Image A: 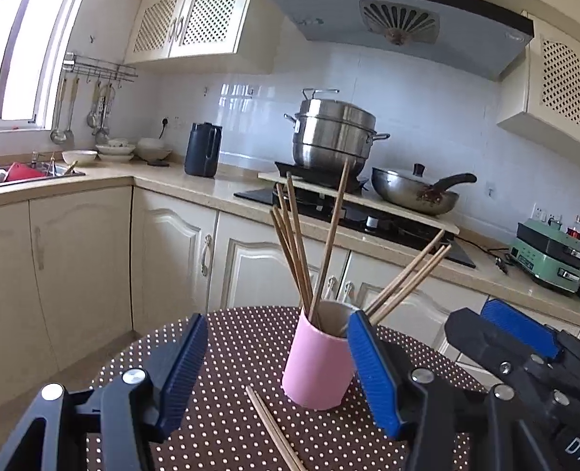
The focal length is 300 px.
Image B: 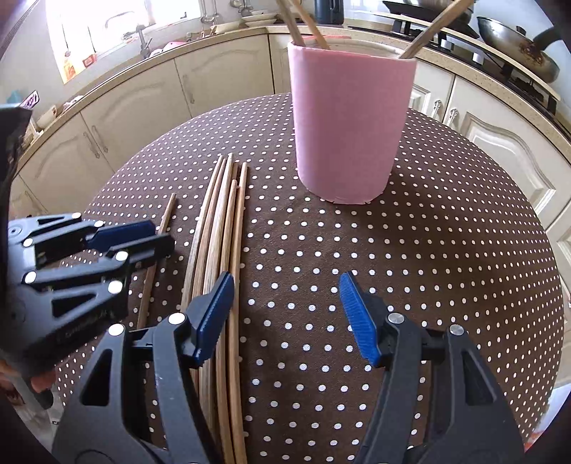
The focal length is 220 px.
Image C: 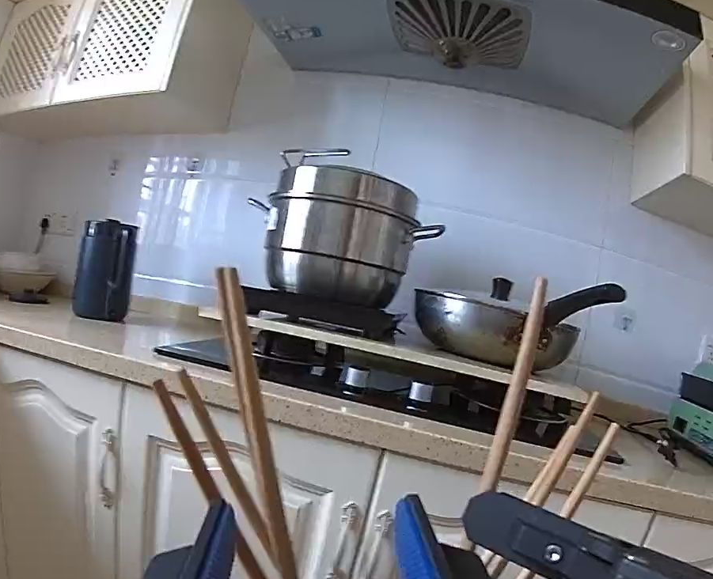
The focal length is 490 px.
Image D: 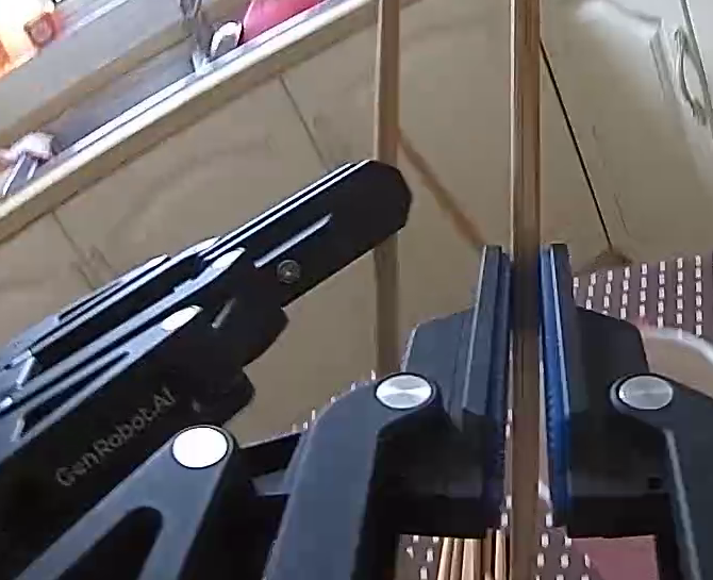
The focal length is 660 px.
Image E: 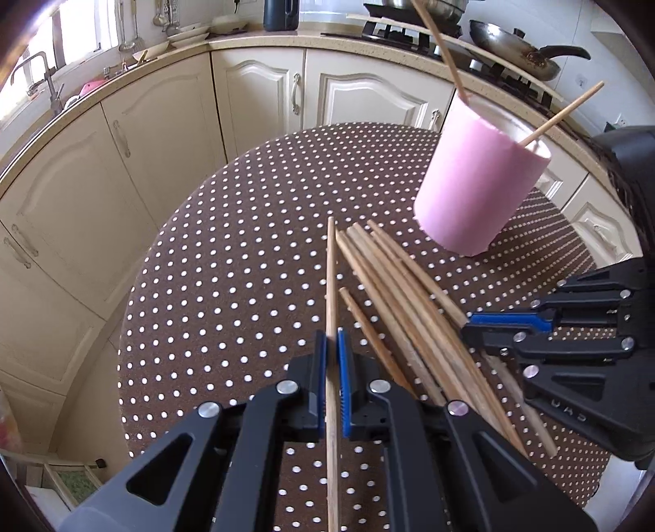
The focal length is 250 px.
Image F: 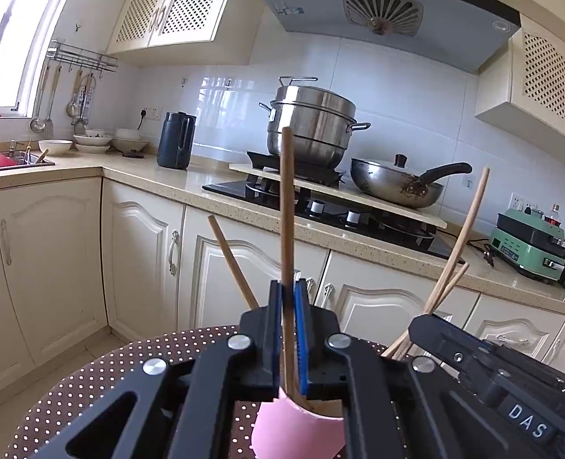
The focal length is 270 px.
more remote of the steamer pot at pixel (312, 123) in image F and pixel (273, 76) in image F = pixel (273, 76) in image F
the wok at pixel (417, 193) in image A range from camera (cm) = 79.7
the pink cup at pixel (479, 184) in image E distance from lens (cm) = 13.6
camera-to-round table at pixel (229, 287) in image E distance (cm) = 15.9
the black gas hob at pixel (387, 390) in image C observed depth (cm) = 76.5
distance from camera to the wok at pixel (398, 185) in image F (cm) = 68.8
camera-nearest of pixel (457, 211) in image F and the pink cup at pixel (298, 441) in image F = pink cup at pixel (298, 441) in image F
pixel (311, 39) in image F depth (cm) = 102.2
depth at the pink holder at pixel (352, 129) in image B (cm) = 11.6
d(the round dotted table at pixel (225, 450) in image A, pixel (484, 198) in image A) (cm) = 128.3
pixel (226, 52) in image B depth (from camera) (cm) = 69.8
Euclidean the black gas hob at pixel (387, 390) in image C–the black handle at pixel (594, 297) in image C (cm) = 35.8
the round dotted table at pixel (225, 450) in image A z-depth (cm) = 22.3
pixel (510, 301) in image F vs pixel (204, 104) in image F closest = pixel (510, 301) in image F
